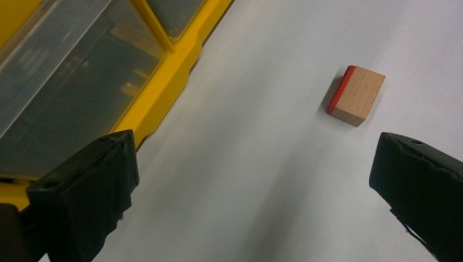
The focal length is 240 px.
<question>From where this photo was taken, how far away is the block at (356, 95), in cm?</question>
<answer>Approx. 15.7 cm</answer>
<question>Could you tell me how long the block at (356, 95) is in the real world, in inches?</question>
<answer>Approx. 1.5 in</answer>
